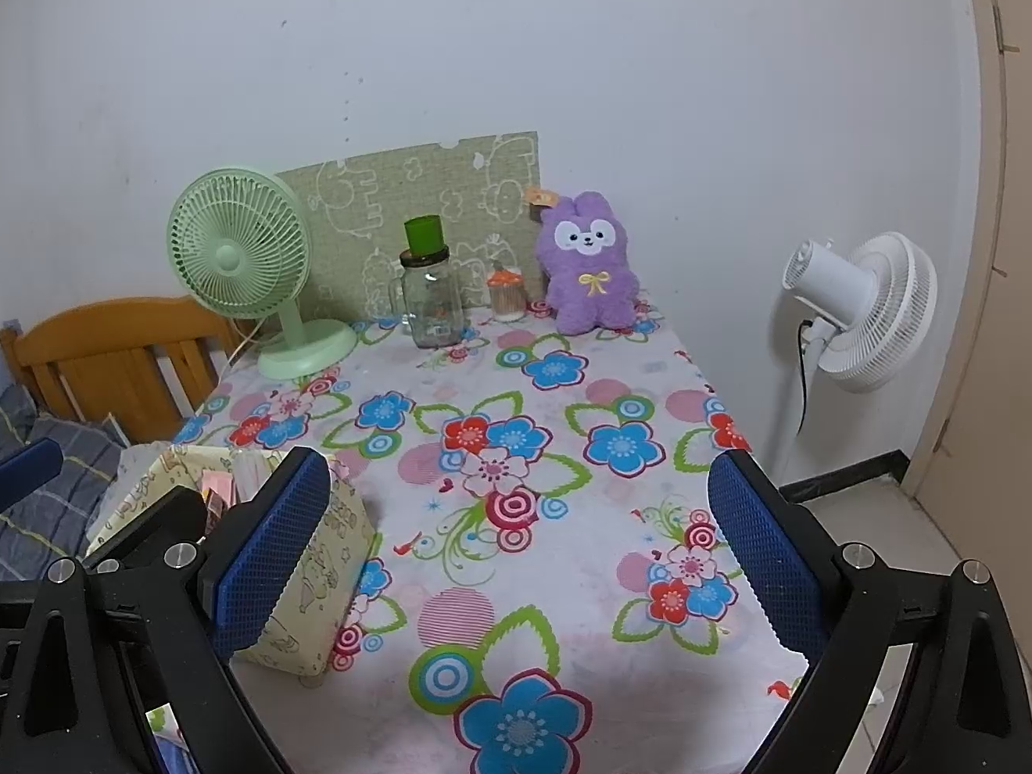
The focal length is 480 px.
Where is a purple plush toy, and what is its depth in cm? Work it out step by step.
Position in the image: (593, 288)
Edges: (548, 272), (626, 255)
Apparent size = sqrt((626 - 548)^2 + (272 - 255)^2) = 80 px
Real size: about 11.9 cm
Distance = focal length * real size / apparent size = 480 * 11.9 / 80 = 71.4 cm
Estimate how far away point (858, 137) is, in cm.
71.8
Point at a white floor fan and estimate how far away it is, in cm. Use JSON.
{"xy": [871, 302], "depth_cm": 63.2}
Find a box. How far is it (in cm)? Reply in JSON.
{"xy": [297, 638], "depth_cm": 23.4}
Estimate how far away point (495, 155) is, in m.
0.734
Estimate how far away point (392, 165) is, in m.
0.731
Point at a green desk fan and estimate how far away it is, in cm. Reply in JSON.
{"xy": [237, 236], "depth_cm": 53.3}
